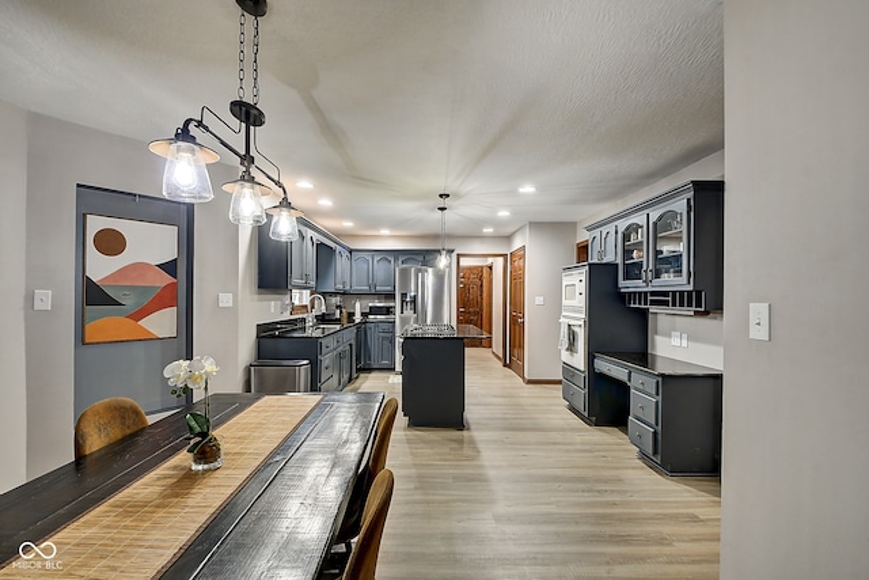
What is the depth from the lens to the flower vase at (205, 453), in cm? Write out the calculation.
Edge pixels: (210, 435), (210, 470)
Physical size across the view ≈ 12.5 cm
Apparent size = 470 - 435 = 35 px
Focal length ≈ 370 px
Distance = focal length · physical size / apparent size = 370 · 12.5 / 35 = 132.1 cm
